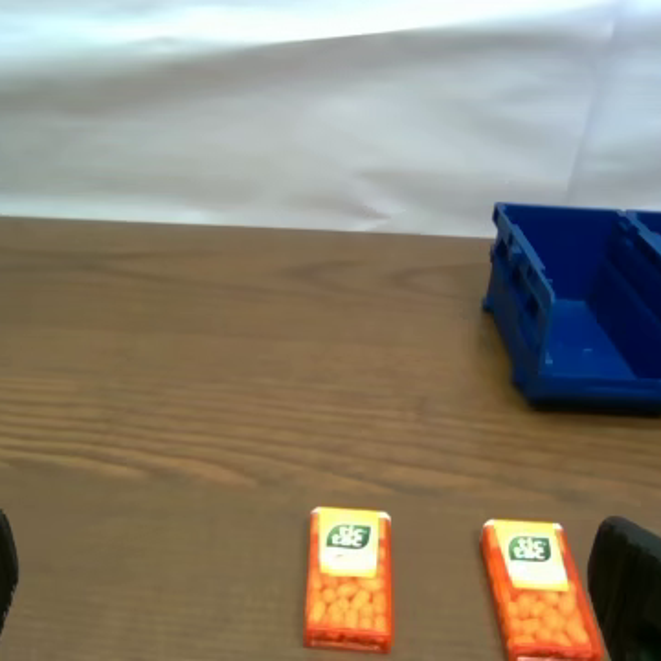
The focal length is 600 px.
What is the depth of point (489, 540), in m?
0.282
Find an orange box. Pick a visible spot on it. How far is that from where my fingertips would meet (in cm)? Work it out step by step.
Where the fingertips would meet: pixel (291, 552), depth ≈ 9.6 cm
Orange box: pixel (349, 566), depth ≈ 26.8 cm
Ahead = object depth - fingertip depth = 26.8 - 9.6 = 17.2 cm
Right of the fingertips ≈ 2.7 cm
Down from the fingertips ≈ 7.0 cm
Distance = sqrt(ahead^2 + right^2 + down^2) = sqrt(17.2^2 + 2.7^2 + 7.0^2) = 18.8 cm
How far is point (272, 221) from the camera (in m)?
0.587
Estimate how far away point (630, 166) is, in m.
0.529
